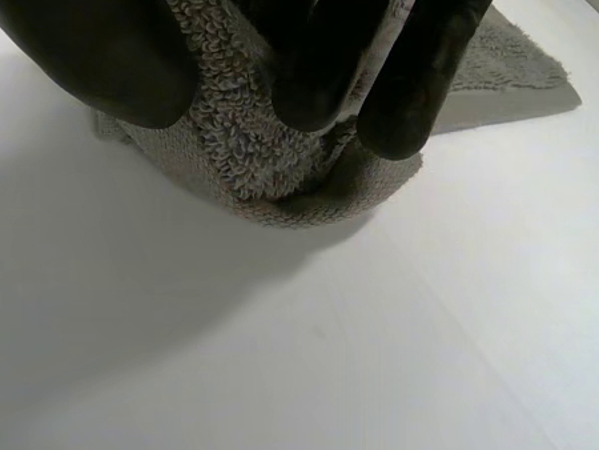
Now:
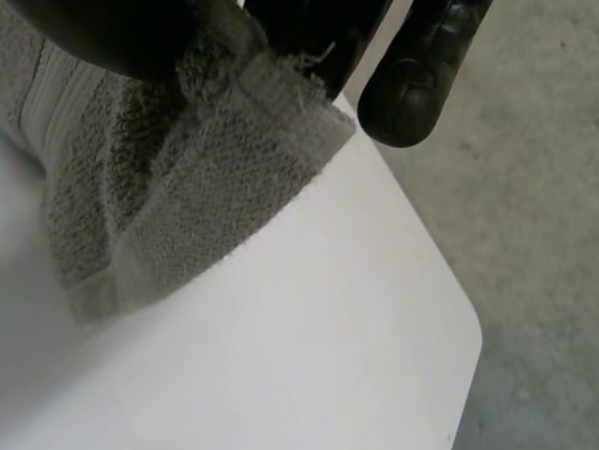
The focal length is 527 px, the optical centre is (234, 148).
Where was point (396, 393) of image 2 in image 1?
out of view
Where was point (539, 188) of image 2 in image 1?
out of view
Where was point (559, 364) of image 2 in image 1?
out of view
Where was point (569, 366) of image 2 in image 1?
out of view
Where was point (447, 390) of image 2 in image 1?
out of view
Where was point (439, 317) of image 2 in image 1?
out of view
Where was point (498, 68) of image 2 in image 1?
out of view
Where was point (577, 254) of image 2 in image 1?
out of view
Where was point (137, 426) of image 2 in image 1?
out of view
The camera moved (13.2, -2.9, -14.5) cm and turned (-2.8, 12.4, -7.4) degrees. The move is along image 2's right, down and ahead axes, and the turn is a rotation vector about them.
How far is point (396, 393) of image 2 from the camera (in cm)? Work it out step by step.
Same point in image 1: out of view, so can't triangulate
Depth by eye ≈ 50.4 cm
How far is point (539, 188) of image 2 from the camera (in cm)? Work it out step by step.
Same point in image 1: out of view, so can't triangulate
Depth by eye ≈ 65.2 cm
